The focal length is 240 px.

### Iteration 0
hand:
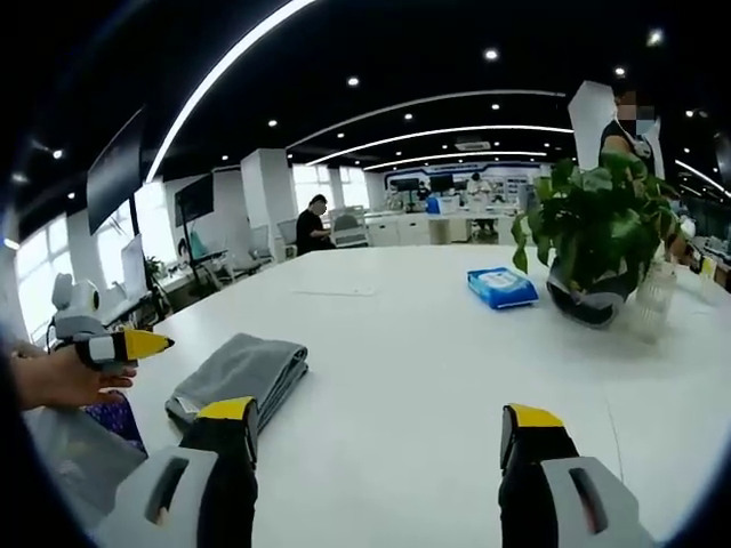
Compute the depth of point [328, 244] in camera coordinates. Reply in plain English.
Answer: The estimated depth of point [328, 244] from the camera is 2.82 m.
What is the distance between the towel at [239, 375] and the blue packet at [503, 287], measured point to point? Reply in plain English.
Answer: Going straight from the towel at [239, 375] to the blue packet at [503, 287] covers 0.48 m.
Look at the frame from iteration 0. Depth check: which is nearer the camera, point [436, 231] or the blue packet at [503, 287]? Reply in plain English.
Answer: Between point [436, 231] and the blue packet at [503, 287], the one that comes first in depth is the blue packet at [503, 287].

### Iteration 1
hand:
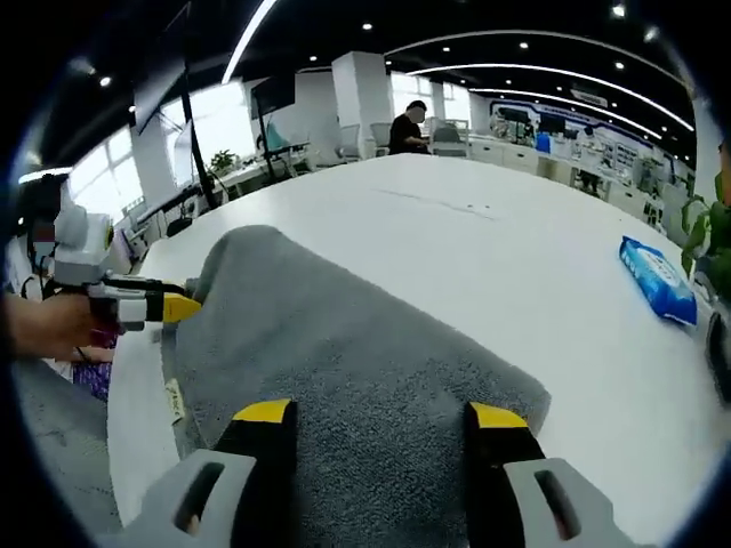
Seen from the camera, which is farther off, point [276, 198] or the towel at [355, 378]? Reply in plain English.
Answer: Checking point [276, 198] against the towel at [355, 378], the farther from the camera turns out to be point [276, 198].
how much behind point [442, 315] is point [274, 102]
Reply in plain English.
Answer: The range offset of point [274, 102] beyond point [442, 315] is 1.04 m.

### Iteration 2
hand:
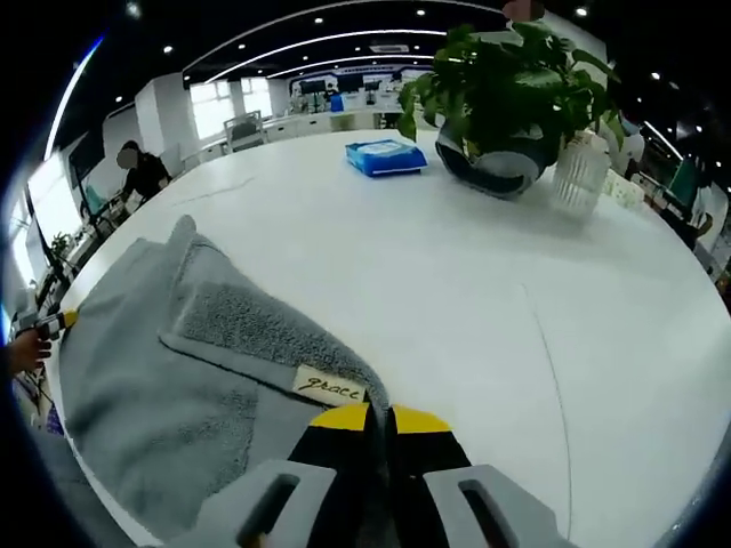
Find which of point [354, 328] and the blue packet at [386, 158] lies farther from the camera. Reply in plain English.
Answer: Out of point [354, 328] and the blue packet at [386, 158], the one further from the camera is the blue packet at [386, 158].
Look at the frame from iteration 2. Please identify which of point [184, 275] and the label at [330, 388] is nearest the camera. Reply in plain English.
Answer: Weighing point [184, 275] against the label at [330, 388] for camera distance, the nearer is the label at [330, 388].
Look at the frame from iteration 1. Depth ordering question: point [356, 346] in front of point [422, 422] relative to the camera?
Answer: No.
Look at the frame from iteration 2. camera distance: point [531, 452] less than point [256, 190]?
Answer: Yes.
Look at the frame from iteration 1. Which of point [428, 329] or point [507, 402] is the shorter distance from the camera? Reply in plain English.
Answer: Of point [507, 402] and point [428, 329], the one nearer the lens is point [507, 402].
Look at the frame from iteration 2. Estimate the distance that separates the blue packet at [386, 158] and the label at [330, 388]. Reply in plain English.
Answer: The real-world distance between the blue packet at [386, 158] and the label at [330, 388] is approximately 0.35 m.
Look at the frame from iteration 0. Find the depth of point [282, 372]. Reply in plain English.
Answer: The camera sees point [282, 372] at a depth of 0.28 m.
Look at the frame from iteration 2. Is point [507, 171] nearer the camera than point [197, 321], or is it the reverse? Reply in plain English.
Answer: Point [507, 171] and point [197, 321] differ in depth, and the closer of them is point [197, 321].
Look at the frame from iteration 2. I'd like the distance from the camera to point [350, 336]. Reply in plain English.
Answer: In camera coordinates, point [350, 336] has a depth of 0.15 m.
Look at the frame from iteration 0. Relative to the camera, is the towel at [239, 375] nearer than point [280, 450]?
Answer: No.
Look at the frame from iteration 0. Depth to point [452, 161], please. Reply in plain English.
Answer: The camera is separated from point [452, 161] by 5.19 m.
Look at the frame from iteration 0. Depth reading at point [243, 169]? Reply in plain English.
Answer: The distance between the camera and point [243, 169] comes out to 3.38 m.
